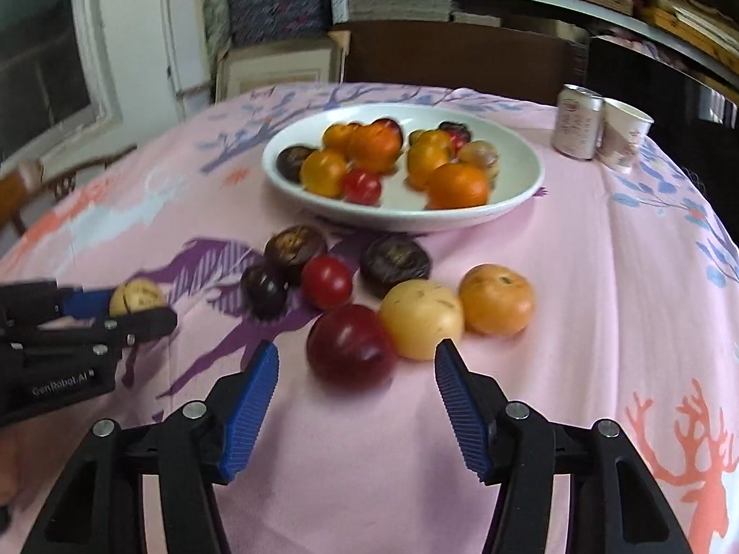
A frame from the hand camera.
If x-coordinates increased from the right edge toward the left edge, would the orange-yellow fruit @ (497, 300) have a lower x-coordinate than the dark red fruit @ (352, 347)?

yes

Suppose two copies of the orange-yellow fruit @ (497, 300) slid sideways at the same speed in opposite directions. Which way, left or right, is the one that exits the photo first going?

right

